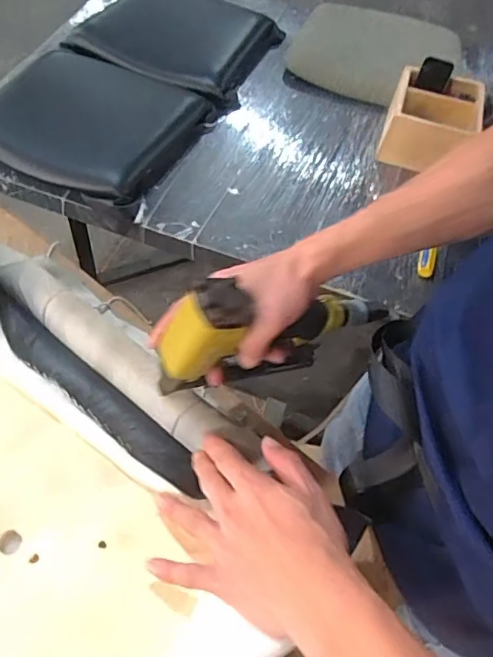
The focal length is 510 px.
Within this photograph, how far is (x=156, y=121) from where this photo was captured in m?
1.31

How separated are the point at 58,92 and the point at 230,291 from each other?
1.11m

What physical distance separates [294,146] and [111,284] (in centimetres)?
92.9

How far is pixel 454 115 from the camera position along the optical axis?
1146mm

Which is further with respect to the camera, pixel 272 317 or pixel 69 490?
pixel 69 490

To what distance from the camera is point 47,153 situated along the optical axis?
1260 mm

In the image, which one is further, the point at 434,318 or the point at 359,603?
the point at 434,318

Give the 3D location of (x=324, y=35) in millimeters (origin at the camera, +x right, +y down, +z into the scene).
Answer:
(214, -812, 1316)

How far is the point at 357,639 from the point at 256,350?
0.646 ft

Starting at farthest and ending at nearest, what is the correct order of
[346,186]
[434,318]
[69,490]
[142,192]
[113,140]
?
1. [113,140]
2. [346,186]
3. [142,192]
4. [69,490]
5. [434,318]

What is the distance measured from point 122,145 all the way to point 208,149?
0.29m

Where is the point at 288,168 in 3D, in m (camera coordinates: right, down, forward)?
(0.098, -0.397, 1.202)

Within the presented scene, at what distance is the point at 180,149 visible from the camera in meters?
1.17

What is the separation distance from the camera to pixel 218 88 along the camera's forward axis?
4.017ft

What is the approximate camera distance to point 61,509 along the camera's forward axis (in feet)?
1.51

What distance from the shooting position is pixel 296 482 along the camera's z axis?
0.41 m

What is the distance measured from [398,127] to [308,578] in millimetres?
1028

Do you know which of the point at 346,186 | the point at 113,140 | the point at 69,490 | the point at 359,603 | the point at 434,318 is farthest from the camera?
the point at 113,140

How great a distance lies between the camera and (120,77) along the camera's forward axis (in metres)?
1.24

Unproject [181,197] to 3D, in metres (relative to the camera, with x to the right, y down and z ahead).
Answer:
(-0.149, -0.308, 1.122)

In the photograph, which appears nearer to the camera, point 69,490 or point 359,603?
point 359,603

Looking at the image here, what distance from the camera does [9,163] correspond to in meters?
1.05

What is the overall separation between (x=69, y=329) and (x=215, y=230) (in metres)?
0.59
